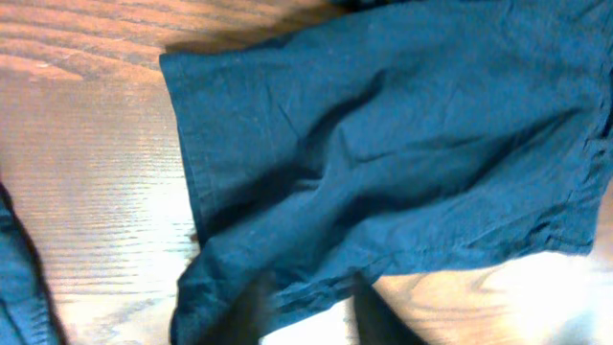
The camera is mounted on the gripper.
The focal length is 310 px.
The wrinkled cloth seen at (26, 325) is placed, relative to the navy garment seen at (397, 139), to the left in this shot.
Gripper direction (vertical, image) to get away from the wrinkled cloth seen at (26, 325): up.
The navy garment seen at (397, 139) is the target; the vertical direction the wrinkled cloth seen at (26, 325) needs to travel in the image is up.
